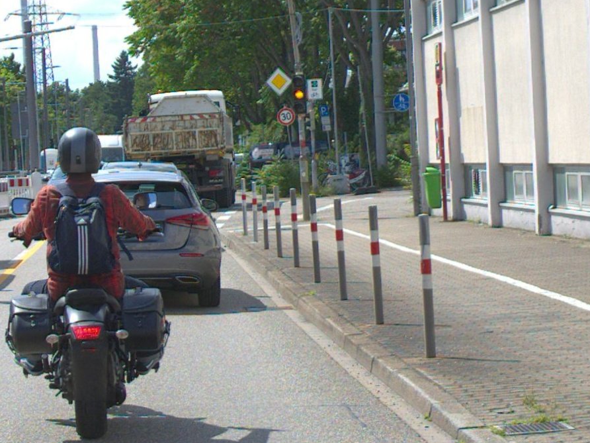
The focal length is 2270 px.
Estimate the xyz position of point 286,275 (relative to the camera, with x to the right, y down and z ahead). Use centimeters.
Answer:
(-11, 66, 2796)

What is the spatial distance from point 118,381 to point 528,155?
81.2 feet

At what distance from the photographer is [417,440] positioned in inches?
471

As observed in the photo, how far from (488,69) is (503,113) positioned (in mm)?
2832

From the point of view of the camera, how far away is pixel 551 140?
3267 centimetres

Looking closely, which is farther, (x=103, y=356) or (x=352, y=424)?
(x=352, y=424)

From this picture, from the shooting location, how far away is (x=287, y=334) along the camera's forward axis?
1953 centimetres

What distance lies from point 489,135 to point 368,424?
27215 mm

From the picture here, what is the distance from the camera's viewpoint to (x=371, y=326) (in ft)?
62.0

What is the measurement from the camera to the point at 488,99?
3945cm

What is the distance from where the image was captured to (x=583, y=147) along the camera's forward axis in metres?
31.1

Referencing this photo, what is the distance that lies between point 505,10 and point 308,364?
20643mm

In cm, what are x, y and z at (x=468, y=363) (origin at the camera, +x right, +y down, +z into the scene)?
(115, 94, 1517)

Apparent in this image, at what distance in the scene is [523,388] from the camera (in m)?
13.4

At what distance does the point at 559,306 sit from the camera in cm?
1963

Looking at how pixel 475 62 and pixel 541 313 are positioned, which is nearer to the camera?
pixel 541 313

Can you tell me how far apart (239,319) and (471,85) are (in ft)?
65.6

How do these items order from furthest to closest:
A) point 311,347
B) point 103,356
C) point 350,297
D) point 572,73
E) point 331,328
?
1. point 572,73
2. point 350,297
3. point 331,328
4. point 311,347
5. point 103,356

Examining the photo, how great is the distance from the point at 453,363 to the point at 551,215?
1893 cm

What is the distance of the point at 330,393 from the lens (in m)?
14.5

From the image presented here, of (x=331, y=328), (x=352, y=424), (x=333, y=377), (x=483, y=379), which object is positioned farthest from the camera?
(x=331, y=328)

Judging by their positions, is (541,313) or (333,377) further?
(541,313)

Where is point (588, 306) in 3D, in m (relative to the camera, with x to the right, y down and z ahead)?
(2.48, 0.72, 19.43)
